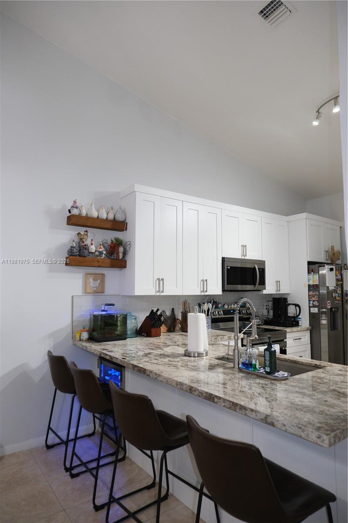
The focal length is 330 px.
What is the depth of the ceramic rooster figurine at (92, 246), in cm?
336.4
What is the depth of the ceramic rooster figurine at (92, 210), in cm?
339.4
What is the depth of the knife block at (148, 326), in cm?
354.2
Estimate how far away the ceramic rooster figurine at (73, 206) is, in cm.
328.1
